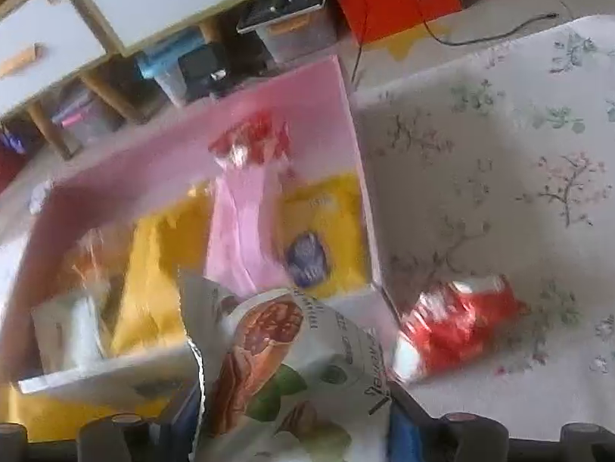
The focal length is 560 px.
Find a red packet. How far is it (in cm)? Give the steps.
Location: (456, 323)
Endpoints: (429, 288), (471, 361)
Size in pixels = √((471 - 429)² + (361 - 288)²) = 84 px
Physical size ≈ 3.6 cm
Depth = focal length · physical size / size in pixels = 560 · 3.6 / 84 = 24.0 cm
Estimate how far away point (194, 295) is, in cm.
13.1
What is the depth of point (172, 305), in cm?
28.1
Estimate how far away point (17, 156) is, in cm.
133.8
